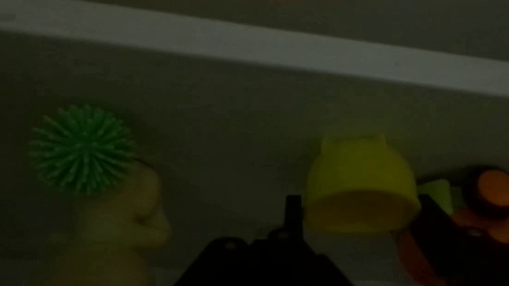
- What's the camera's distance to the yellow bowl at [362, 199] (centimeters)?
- 16.1 centimeters
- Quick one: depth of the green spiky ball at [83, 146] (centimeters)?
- 13.5 centimeters
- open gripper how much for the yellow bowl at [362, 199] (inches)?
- 1.9 inches
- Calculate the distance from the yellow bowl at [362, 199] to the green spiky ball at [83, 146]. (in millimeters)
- 121 millimeters
